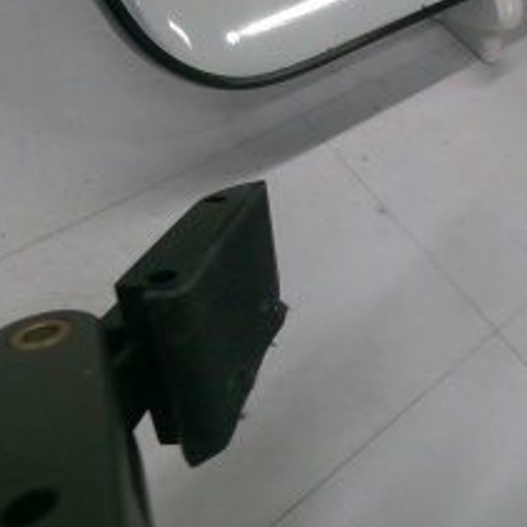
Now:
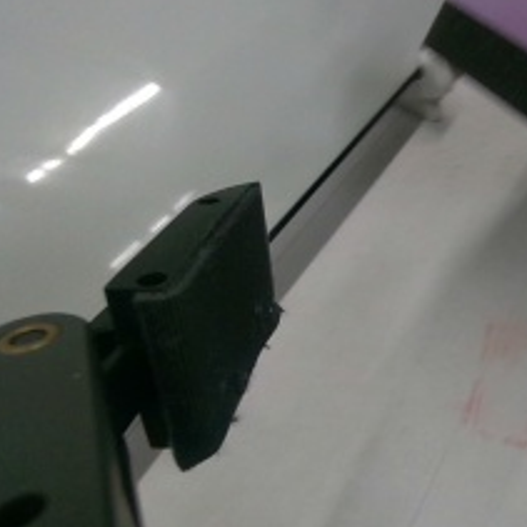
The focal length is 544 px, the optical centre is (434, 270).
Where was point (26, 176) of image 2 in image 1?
out of view
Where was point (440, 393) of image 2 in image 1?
out of view
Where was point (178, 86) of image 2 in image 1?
out of view
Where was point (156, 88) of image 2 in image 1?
out of view
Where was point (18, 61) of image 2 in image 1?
out of view
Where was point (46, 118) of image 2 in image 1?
out of view
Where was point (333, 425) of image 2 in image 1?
out of view
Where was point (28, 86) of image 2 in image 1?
out of view
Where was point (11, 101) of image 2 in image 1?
out of view
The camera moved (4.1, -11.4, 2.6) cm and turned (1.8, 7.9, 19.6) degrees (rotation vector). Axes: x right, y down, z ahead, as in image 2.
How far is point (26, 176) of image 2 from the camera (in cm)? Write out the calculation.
Match in image 1: out of view, so can't triangulate
Depth by eye ~ 13.3 cm
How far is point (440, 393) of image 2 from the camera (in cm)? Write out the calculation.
Match in image 1: out of view, so can't triangulate
Depth by eye ~ 19.6 cm
